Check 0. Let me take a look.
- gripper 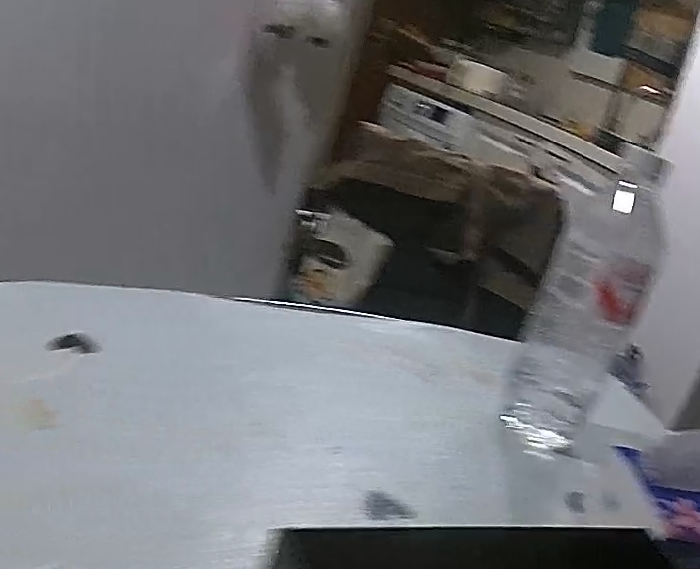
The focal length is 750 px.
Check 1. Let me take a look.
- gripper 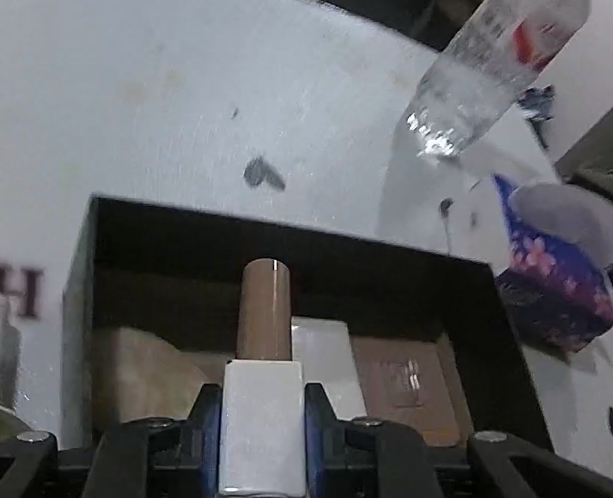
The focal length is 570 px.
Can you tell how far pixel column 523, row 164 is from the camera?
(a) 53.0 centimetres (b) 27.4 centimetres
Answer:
(a)
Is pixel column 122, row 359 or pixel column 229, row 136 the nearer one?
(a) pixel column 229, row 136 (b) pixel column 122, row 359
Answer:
(b)
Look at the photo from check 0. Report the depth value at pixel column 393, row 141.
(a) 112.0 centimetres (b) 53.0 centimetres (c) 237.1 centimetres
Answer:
(a)
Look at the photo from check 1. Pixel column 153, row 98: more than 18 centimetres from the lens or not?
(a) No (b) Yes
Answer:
(b)
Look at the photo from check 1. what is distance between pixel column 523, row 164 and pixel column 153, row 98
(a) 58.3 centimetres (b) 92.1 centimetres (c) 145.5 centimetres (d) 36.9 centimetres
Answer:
(d)
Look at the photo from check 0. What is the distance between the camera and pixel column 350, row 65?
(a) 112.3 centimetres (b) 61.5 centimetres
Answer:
(a)
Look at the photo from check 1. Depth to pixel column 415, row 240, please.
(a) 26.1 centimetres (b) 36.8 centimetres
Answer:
(b)
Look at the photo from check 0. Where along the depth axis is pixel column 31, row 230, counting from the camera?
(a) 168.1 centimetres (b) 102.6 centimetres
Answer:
(b)
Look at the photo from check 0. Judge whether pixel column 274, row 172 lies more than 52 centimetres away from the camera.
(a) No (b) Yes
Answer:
(b)
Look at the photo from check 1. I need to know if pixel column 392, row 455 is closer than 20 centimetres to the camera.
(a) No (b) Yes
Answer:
(b)
